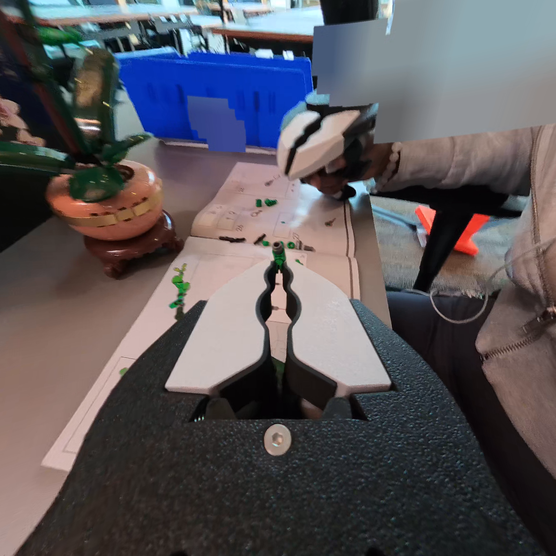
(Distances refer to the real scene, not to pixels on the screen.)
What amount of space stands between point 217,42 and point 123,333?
4974mm

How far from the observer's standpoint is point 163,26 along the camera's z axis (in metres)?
2.390

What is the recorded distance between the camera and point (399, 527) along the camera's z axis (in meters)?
0.039

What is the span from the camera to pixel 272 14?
6.369 ft

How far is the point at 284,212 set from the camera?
29.1 centimetres

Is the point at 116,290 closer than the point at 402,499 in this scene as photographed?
No

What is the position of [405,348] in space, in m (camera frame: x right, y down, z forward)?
(0.040, 0.022, 0.074)

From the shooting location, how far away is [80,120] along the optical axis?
17.7 cm

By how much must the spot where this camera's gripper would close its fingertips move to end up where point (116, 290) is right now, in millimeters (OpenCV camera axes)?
(-141, 20, 60)

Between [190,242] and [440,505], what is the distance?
251 mm

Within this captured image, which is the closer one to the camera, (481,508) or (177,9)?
(481,508)

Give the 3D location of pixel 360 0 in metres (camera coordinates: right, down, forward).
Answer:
(0.065, -0.220, 0.184)

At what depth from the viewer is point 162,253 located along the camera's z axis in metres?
0.236

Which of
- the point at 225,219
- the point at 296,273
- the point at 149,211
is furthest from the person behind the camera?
the point at 225,219

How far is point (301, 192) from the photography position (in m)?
0.323

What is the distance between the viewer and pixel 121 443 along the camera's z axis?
0.053 meters

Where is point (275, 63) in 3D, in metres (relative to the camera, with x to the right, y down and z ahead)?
(-0.005, -0.414, 0.451)

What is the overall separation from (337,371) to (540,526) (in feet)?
0.910

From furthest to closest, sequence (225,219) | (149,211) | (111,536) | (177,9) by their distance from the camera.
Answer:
1. (177,9)
2. (225,219)
3. (149,211)
4. (111,536)

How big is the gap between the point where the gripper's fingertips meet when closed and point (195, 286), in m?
0.100

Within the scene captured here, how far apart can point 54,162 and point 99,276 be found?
96mm

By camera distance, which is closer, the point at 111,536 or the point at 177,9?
the point at 111,536

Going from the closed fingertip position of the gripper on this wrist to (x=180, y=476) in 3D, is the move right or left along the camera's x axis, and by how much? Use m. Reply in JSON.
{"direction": "left", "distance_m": 0.019}

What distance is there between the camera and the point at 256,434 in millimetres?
51

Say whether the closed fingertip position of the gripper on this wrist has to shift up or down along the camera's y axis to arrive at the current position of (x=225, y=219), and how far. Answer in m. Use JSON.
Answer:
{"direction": "up", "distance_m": 0.059}

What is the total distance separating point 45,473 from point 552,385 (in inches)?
13.34

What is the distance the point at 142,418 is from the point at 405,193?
40.0cm
